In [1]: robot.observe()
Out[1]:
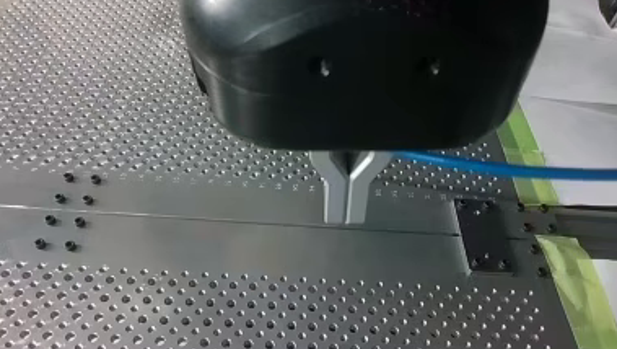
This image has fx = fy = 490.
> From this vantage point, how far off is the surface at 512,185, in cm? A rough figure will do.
62
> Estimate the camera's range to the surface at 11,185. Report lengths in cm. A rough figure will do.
55
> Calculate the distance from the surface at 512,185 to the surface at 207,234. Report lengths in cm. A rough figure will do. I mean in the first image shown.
38
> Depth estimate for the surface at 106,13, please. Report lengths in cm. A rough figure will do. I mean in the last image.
79
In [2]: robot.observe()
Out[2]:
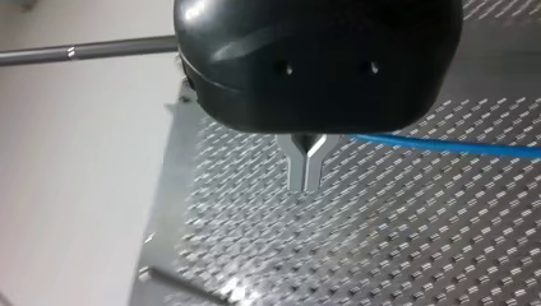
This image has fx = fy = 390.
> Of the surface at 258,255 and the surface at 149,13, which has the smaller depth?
surface at 258,255
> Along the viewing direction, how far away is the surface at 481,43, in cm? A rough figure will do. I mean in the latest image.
50
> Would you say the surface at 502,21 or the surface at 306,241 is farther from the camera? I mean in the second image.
surface at 502,21
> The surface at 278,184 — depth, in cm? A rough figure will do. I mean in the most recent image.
47
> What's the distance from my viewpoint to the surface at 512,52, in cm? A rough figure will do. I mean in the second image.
48
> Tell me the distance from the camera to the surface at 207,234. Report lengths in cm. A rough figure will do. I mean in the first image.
53
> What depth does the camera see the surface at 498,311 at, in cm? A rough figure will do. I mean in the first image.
50
